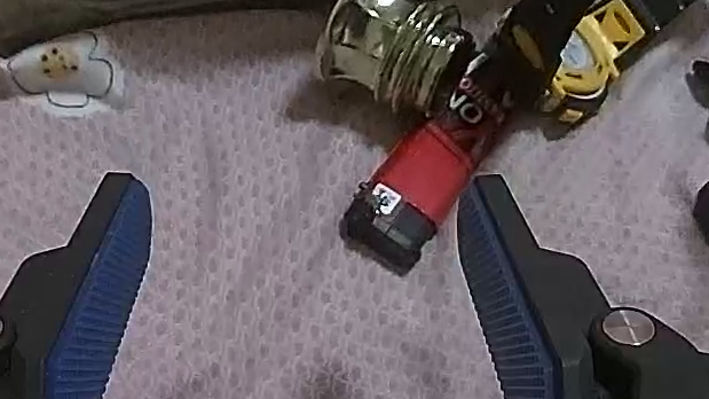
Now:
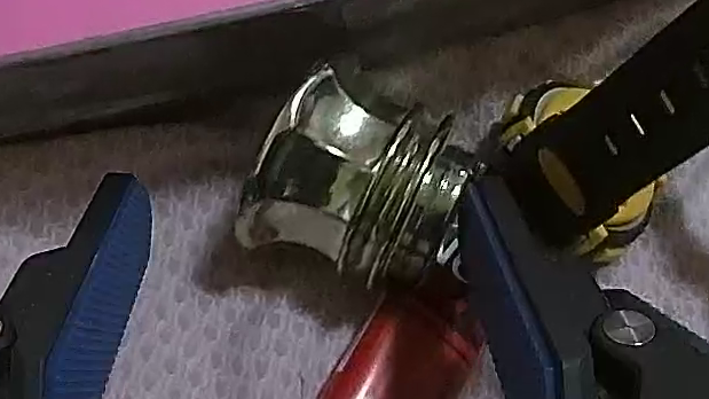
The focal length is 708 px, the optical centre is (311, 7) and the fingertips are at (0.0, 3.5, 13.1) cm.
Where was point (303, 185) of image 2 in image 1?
[355, 35]
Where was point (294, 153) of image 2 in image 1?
[350, 15]
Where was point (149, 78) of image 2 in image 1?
out of view
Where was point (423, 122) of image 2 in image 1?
[434, 5]
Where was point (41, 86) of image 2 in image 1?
out of view
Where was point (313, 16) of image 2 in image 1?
out of view
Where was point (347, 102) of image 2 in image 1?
out of view
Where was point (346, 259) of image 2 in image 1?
[379, 90]
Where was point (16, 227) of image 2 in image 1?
[168, 73]
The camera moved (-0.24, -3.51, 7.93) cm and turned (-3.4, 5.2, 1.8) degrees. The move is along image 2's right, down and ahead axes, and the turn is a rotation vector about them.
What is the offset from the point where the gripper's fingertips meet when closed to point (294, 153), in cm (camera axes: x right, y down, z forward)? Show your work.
Same point in image 1: (350, 15)
Lens distortion: small
Without the rotation = (350, 15) rotated by (3.4, -5.2, -1.8) degrees = (285, -27)
Shift in y = -27 − 153 = -180 px
Pixels from centre = -27 − 7 = -34 px
Depth = (focal length × move down − pixels from centre × move ahead) / shift = (708 × (-3.51) − (-34) × 7.93) / (-180) = (-2485.08 − (-269.62)) / (-180) = -2215.46 / (-180) = 12.3 cm
Right of the camera = (x − centre x) × depth / focal length = (294 − 311) × 12.3 / 708 = -0.3 cm
Down from the camera = (y − centre y) × depth / focal length = (153 − 7) × 12.3 / 708 = 2.5 cm
From the fingertips = (right, down, depth) − fingertips = (-0.3, 2.5, 12.3) − (0.0, 3.5, 13.1) = (-0.3, -1.0, -0.8) cm
Would the fingertips close on that exact spot? maybe
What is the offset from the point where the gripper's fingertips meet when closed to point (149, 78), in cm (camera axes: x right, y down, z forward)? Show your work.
Same point in image 1: out of view, so can't triangulate
Depth ≈ 12.4 cm
Right of the camera = (x − centre x) × depth / focal length = (149 − 311) × 12.4 / 708 = -2.8 cm
Down from the camera = (y − centre y) × depth / focal length = (78 − 7) × 12.4 / 708 = 1.2 cm
From the fingertips = (right, down, depth) − fingertips = (-2.8, 1.2, 12.4) − (0.0, 3.5, 13.1) = (-2.8, -2.3, -0.7) cm
Would the fingertips close on that exact spot? no
